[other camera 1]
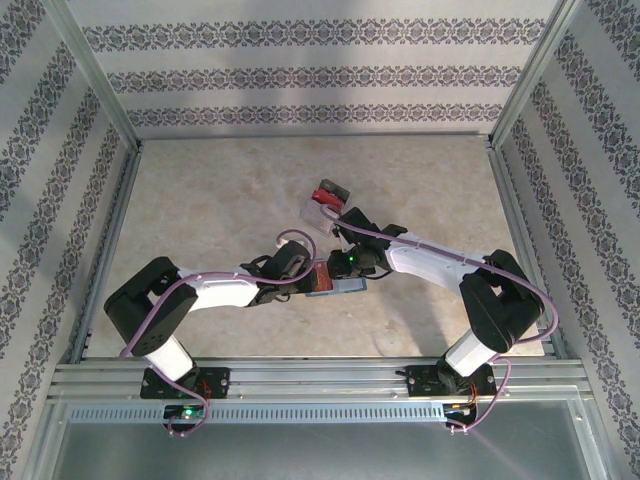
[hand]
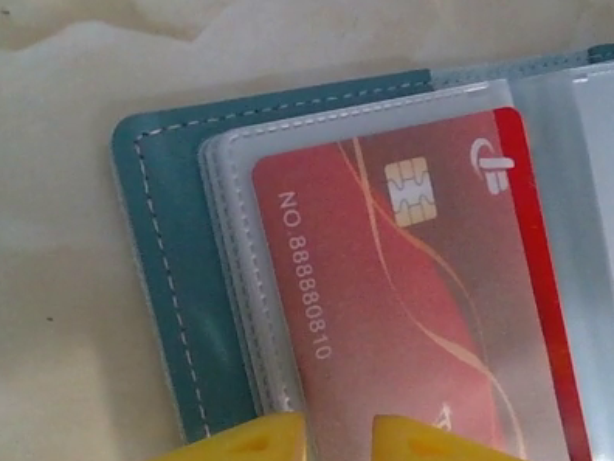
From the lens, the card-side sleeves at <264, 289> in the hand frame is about 10 centimeters away.
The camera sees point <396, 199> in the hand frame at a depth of 10 centimeters.
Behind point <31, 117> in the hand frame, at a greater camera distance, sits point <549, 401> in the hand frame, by 2 centimeters.
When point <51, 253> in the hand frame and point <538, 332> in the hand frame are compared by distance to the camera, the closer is point <51, 253> in the hand frame.
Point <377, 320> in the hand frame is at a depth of 10 centimeters.
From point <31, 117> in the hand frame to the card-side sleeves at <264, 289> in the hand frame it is 4 centimeters.
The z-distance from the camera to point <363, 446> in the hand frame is 10 centimeters.
